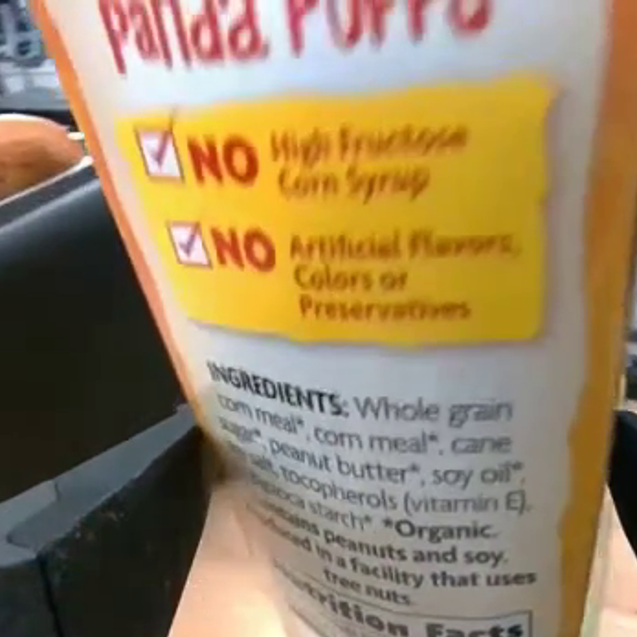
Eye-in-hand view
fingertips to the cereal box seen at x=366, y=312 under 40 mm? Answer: no
